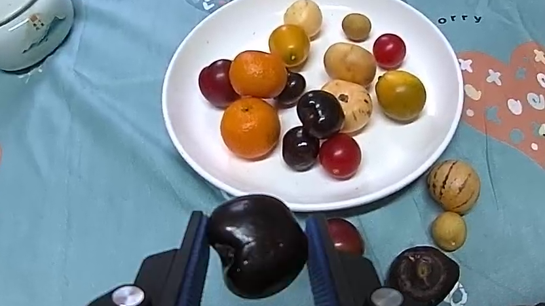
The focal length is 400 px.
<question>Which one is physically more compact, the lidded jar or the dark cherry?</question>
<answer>The dark cherry</answer>
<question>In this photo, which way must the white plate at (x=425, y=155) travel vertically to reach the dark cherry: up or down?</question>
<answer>Down</answer>
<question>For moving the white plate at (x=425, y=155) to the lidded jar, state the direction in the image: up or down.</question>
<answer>Up</answer>
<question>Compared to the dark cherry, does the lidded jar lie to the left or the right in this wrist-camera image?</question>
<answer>Left</answer>
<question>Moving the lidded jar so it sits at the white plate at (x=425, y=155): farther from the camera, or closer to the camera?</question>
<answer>Closer</answer>
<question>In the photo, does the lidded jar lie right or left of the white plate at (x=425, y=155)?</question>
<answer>Left</answer>
